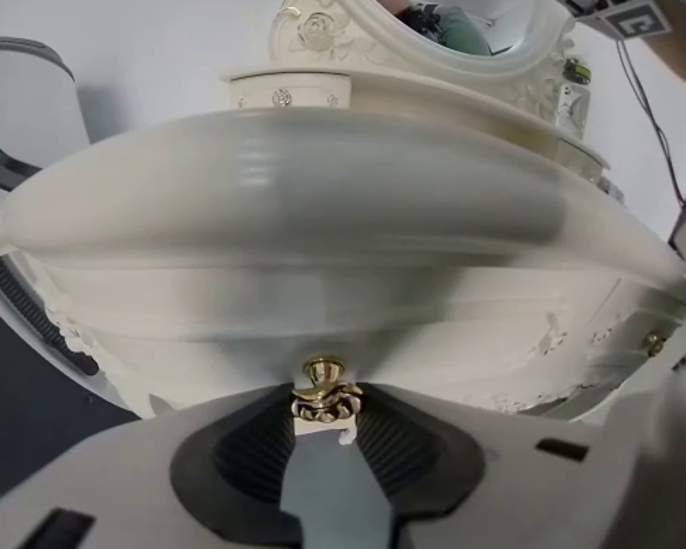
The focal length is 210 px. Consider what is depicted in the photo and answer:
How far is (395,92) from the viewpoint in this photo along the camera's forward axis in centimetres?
27.7

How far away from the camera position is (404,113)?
302 mm

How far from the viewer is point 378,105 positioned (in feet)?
0.944

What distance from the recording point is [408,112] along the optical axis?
11.83 inches

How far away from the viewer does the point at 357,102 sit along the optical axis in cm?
27.8
